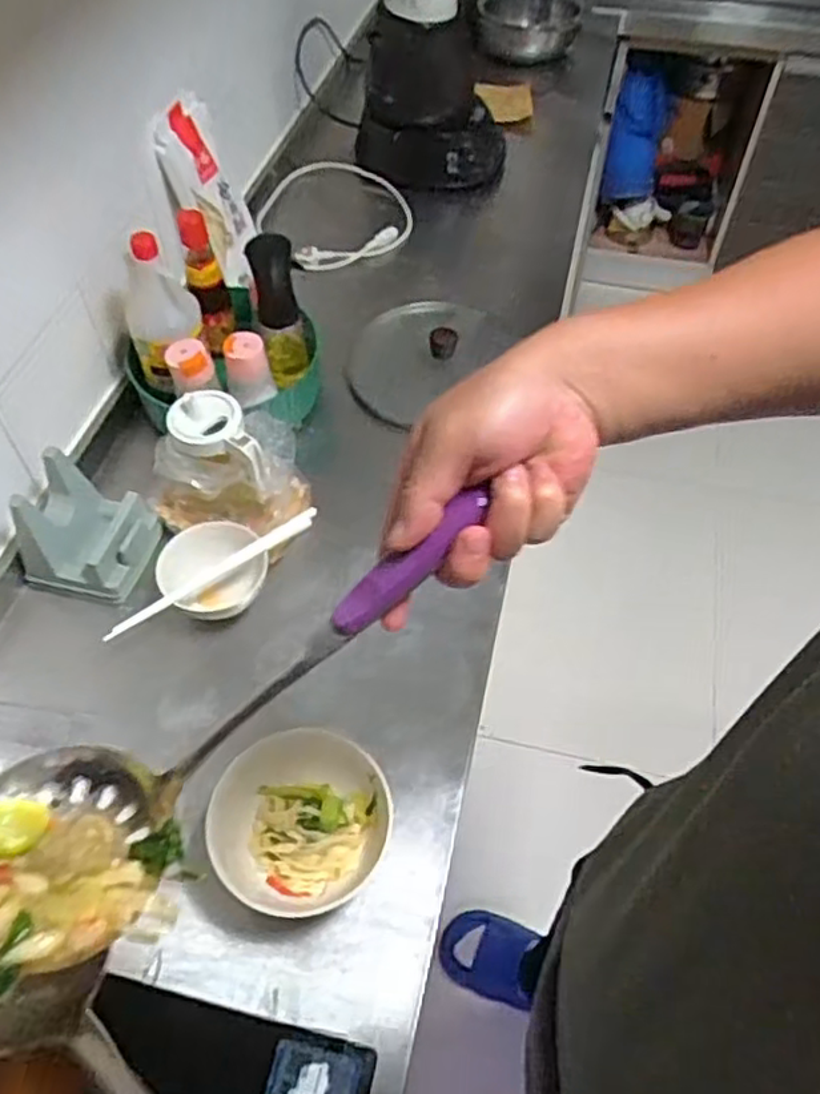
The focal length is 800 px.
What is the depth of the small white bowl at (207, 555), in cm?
89.6
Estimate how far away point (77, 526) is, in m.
0.840
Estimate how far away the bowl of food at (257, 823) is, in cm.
71.6
